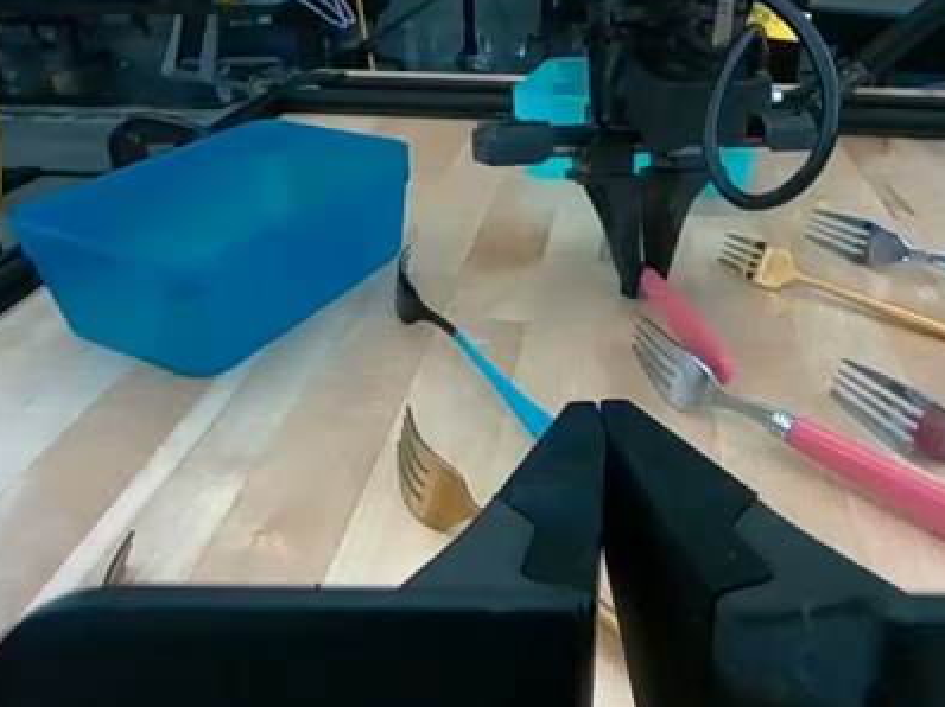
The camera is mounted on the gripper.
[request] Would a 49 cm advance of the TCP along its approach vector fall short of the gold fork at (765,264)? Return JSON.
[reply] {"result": false}
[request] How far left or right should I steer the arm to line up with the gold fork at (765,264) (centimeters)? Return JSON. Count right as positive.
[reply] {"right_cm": 13.1}
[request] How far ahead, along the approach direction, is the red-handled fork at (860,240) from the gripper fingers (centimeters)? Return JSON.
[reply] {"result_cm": 36.9}
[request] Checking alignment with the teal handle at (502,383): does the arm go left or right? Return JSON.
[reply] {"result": "left"}
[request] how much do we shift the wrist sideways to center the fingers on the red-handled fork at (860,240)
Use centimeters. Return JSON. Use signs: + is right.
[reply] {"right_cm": 20.1}
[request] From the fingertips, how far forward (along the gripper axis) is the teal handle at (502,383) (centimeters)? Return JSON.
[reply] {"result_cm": 22.8}
